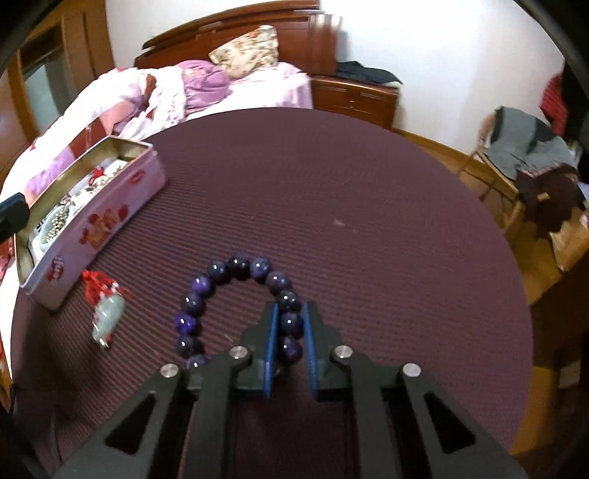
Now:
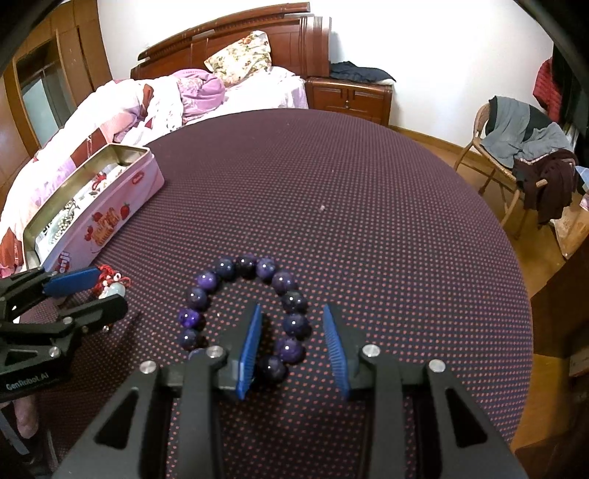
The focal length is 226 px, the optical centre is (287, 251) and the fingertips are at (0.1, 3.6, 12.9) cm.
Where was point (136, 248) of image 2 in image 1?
[133, 252]
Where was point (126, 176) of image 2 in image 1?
[125, 174]
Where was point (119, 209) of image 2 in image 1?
[117, 210]
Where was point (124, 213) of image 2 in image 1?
[122, 215]
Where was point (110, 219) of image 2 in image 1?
[107, 221]
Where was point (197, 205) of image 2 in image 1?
[198, 207]
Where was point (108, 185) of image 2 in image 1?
[106, 183]
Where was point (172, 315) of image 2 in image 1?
[167, 322]
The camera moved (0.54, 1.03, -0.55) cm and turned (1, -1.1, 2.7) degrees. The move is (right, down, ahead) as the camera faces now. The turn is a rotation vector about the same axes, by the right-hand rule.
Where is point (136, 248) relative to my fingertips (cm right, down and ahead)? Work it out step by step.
Same point in image 1: (133, 252)
Lens distortion: too large to triangulate
Estimated depth ≈ 17.6 cm
Right of the camera ≈ -14.0 cm
Down from the camera ≈ -0.2 cm
Offset = (right, down, depth) − fingertips = (-14.0, -0.2, 17.6) − (0.1, 3.6, 12.9) = (-14.1, -3.8, 4.7) cm
Between the fingers? no
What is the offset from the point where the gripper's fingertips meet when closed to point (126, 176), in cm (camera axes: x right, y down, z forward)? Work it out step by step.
Same point in image 1: (125, 174)
Lens distortion: significant, but it mostly cancels in the depth
With the camera's turn undone = (125, 174) rotated by (-1, 1.1, -2.7) degrees = (129, 187)
Disparity in y = 187 − 176 = 11 px
Pixels from centre = 187 − 251 = -64 px
Depth = (focal length × move down − pixels from centre × move ahead) ÷ disparity = (226 × 1.03 − (-64) × (-0.55)) ÷ 11 = (232.78 − 35.2) ÷ 11 = 197.58 ÷ 11 = 18.0 cm
Right of the camera ≈ -16.6 cm
Down from the camera ≈ -7.7 cm
Offset = (right, down, depth) − fingertips = (-16.6, -7.7, 18.0) − (0.1, 3.6, 12.9) = (-16.7, -11.3, 5.1) cm
Between the fingers? no
